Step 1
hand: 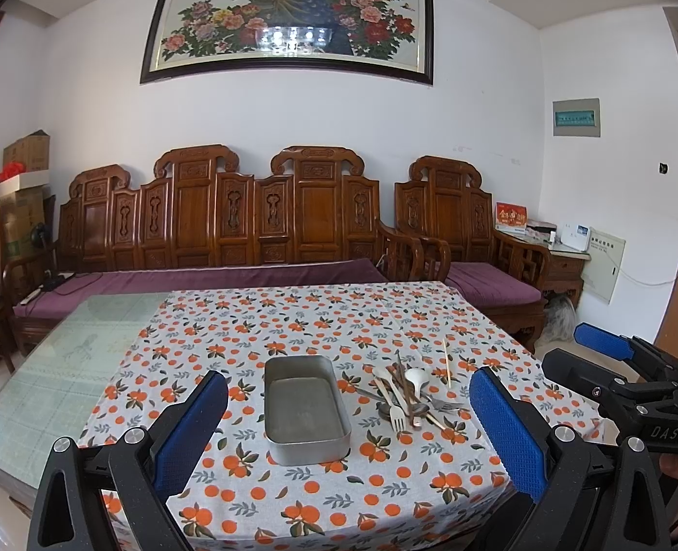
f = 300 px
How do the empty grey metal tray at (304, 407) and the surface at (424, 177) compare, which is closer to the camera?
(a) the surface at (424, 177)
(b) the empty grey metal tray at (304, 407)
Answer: (b) the empty grey metal tray at (304, 407)
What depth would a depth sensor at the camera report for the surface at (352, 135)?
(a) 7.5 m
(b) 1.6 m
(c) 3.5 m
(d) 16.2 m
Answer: (b) 1.6 m
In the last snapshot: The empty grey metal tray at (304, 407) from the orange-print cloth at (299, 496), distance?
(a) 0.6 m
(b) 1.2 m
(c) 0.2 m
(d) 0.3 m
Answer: (c) 0.2 m
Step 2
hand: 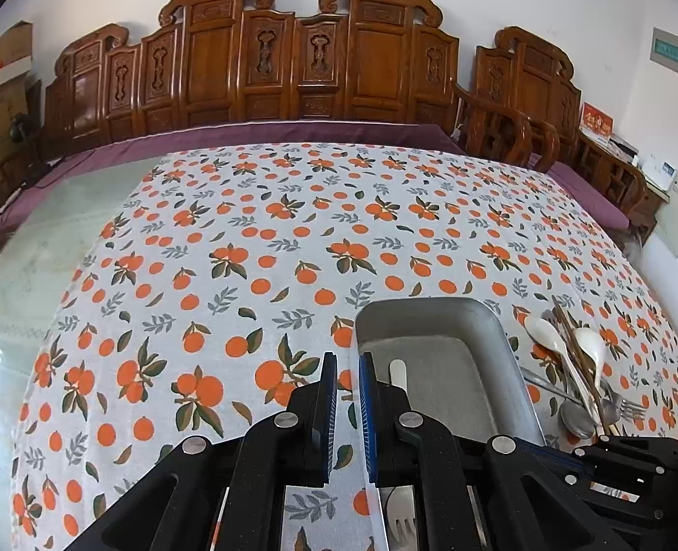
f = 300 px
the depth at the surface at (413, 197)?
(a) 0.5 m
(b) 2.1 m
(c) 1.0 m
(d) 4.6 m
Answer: (a) 0.5 m
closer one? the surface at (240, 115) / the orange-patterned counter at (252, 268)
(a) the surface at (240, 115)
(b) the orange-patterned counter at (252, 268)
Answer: (b) the orange-patterned counter at (252, 268)
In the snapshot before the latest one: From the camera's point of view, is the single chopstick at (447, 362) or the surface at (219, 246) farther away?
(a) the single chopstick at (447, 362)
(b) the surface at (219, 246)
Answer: (b) the surface at (219, 246)
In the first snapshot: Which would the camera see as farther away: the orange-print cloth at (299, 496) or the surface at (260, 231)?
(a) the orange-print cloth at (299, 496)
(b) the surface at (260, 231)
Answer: (b) the surface at (260, 231)
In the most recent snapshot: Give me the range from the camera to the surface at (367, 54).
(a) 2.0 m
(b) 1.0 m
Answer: (b) 1.0 m
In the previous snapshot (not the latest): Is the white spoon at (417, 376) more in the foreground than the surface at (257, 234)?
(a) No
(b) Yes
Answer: (b) Yes
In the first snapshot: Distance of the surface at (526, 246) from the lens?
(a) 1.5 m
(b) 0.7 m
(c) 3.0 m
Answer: (a) 1.5 m
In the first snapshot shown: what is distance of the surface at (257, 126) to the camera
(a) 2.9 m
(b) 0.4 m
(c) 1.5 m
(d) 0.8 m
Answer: (c) 1.5 m
